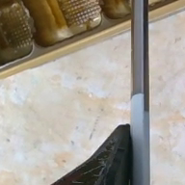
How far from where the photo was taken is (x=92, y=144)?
306 millimetres

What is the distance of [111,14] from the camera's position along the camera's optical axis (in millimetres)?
261

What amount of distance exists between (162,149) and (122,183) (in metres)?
0.190

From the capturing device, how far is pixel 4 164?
1.076ft

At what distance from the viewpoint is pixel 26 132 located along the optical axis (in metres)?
0.318

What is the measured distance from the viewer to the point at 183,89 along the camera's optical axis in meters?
0.279

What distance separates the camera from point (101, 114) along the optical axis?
0.300m

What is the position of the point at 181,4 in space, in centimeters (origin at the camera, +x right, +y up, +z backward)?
(5.4, 5.4, -24.7)

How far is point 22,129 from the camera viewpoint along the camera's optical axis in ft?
1.046

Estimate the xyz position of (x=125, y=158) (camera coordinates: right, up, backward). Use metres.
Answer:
(0.010, -0.018, -0.117)

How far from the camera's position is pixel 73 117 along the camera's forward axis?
306 millimetres

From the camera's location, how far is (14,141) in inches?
12.67

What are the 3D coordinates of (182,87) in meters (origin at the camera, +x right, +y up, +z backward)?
(0.062, 0.004, -0.279)
